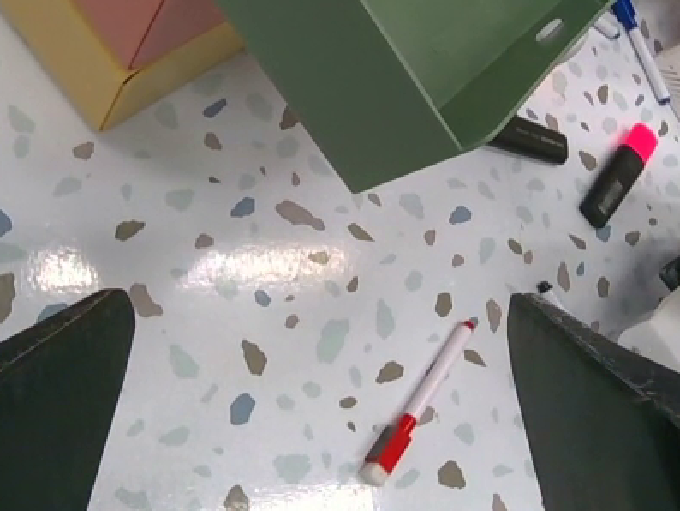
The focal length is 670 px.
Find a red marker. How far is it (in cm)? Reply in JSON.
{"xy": [381, 463], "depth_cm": 34.8}
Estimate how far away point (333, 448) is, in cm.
35.0
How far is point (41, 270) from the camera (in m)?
0.30
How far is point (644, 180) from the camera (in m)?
0.54
